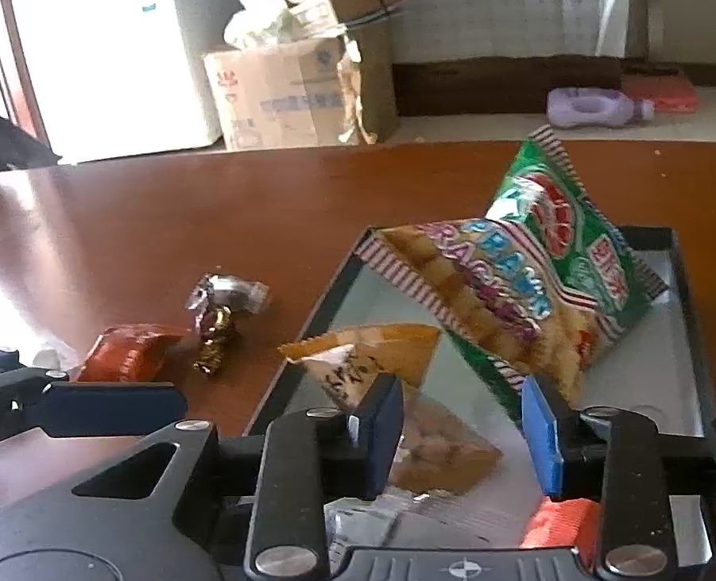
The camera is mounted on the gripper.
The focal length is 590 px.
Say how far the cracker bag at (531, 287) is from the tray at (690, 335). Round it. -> 8 centimeters
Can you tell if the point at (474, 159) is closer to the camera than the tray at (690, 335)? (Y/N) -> N
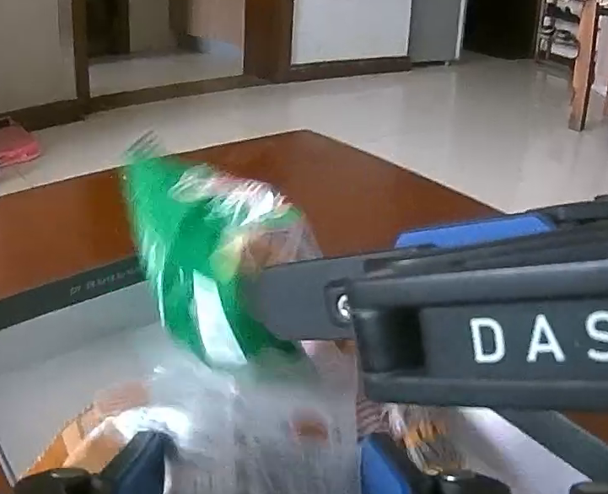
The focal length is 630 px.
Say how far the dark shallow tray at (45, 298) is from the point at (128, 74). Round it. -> 296 centimeters
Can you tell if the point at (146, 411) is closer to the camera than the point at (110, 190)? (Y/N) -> Y
